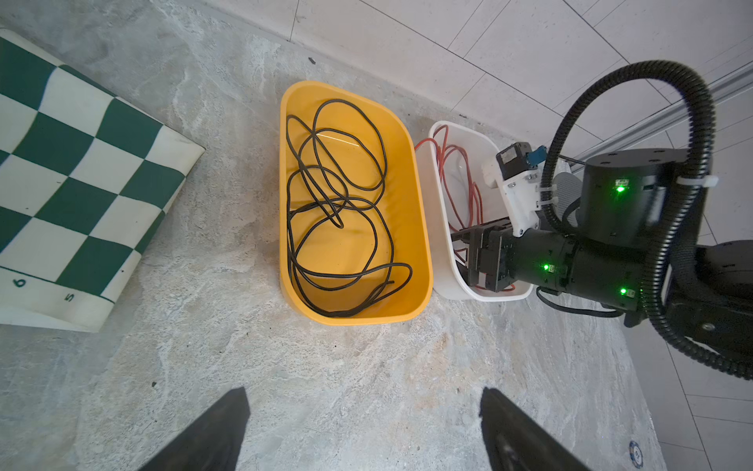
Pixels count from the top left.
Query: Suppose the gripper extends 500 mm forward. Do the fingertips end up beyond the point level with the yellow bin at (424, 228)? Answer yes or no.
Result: Yes
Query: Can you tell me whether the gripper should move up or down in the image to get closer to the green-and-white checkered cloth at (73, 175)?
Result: Up
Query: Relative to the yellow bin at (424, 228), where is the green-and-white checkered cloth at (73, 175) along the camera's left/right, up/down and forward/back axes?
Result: Left 303 mm, then up 34 mm, then back 89 mm
